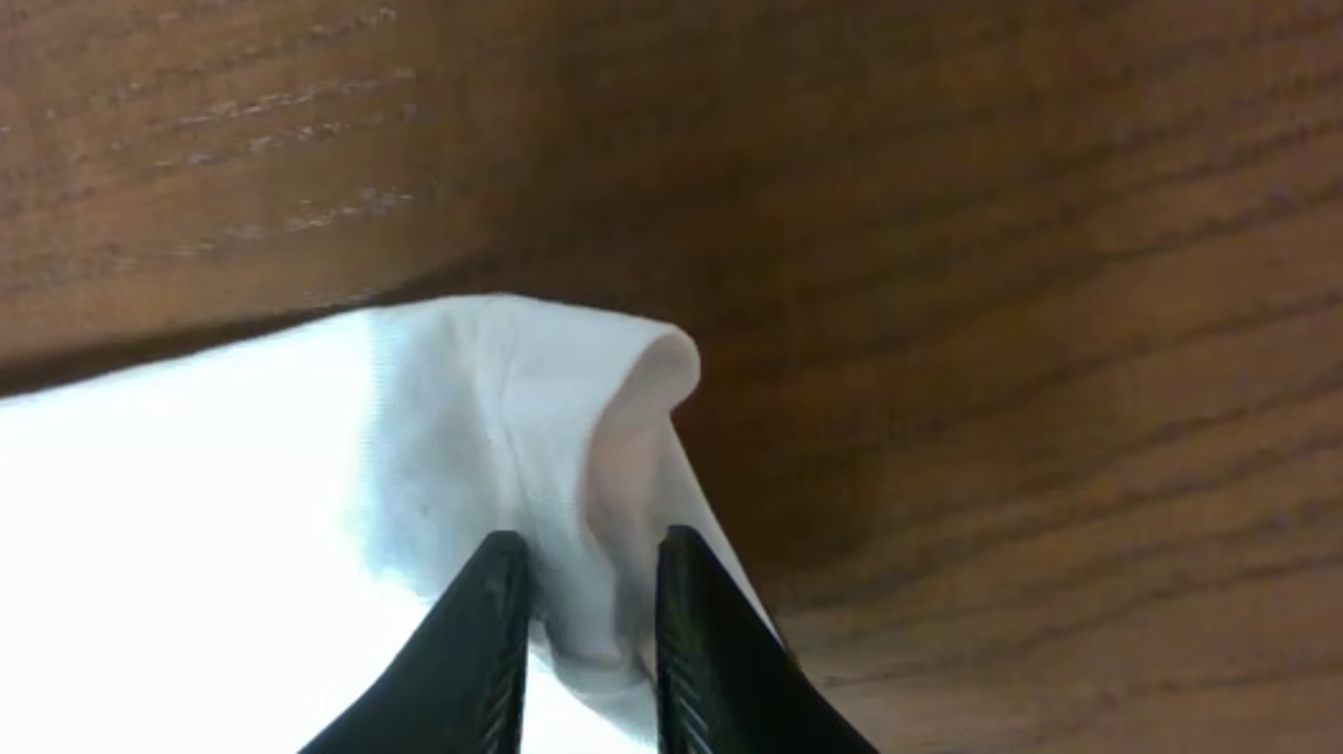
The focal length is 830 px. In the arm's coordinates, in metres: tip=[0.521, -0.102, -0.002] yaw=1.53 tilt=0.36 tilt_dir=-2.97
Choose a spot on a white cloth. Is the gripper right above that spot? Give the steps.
White cloth: at (171, 526)
Spot straight below the gripper: (593, 578)
Gap right in the picture ≈ -0.057 m
Gap up in the picture ≈ 0.002 m
Picture right, in the arm's axes = (cos(yaw), sin(yaw)) = (cos(1.53), sin(1.53)) = (0.041, 0.999)
Picture up, in the arm's axes = (-sin(yaw), cos(yaw)) = (-0.999, 0.041)
Move = gap right · picture right + gap up · picture up = -0.057 · (0.041, 0.999) + 0.002 · (-0.999, 0.041) = (-0.004, -0.057) m
Target = tip + move = (0.521, -0.102) + (-0.004, -0.057) = (0.517, -0.159) m
Distance to move = √((-0.004)² + (-0.057)²) = 0.057 m
Lined up (within 0.02 m)? 0.057 ≥ 0.02, so no
